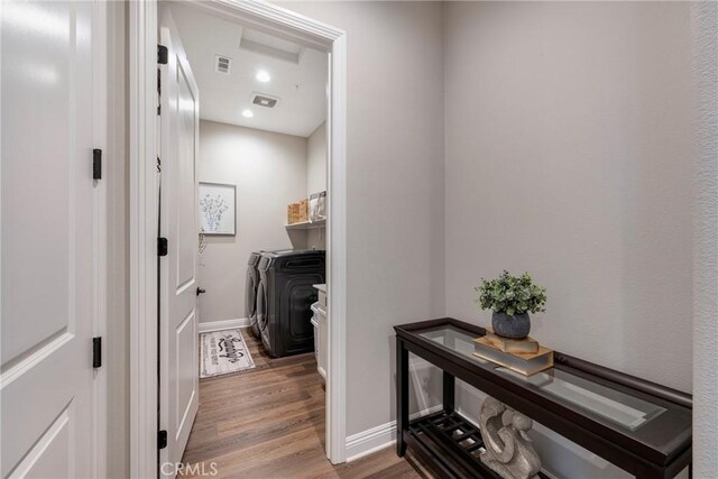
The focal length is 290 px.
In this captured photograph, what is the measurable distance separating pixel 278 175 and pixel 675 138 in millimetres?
3980

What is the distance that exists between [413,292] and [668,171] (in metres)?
1.23

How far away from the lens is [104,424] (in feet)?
3.33

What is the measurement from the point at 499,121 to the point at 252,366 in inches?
112

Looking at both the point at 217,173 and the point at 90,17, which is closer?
the point at 90,17

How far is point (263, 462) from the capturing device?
1.57m

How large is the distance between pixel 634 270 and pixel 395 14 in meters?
1.81

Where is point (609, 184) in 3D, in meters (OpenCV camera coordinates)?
(1.01, -0.22, 1.16)

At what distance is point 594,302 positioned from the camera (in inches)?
47.5

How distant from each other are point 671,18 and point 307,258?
111 inches

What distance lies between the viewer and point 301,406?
2.10 meters

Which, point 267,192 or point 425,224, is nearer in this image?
point 425,224

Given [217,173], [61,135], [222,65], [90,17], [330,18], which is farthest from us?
[217,173]

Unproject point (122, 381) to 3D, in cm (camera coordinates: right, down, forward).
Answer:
(-93, 56, 114)

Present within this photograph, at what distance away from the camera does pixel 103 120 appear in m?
1.03

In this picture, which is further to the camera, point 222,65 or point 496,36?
point 222,65

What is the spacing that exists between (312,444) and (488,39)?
2566 mm

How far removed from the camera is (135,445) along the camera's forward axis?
3.74ft

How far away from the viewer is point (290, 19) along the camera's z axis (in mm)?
1436

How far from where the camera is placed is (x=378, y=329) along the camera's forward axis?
169 cm

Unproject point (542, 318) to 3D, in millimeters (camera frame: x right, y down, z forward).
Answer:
(896, 384, 1402)

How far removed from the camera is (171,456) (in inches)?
52.6

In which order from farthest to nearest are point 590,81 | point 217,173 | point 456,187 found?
point 217,173 → point 456,187 → point 590,81
